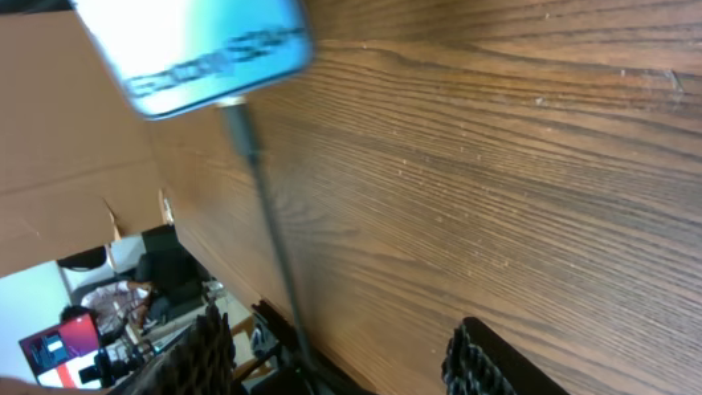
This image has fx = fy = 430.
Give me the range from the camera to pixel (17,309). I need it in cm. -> 339.3
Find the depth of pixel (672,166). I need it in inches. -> 7.3
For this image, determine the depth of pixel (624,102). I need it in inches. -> 7.5
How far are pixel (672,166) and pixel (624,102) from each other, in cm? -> 3.4
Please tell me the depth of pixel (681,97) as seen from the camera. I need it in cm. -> 17.4
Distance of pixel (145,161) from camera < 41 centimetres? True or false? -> false
